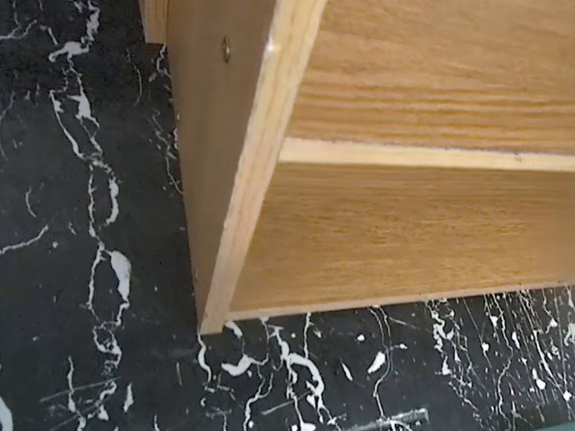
Between the point at (455, 46) and the point at (295, 266), the one lying at greater depth is the point at (295, 266).
The point at (116, 250) is at a depth of 33.3 centimetres.
The camera depth at the point at (384, 199) is 36.2 centimetres.
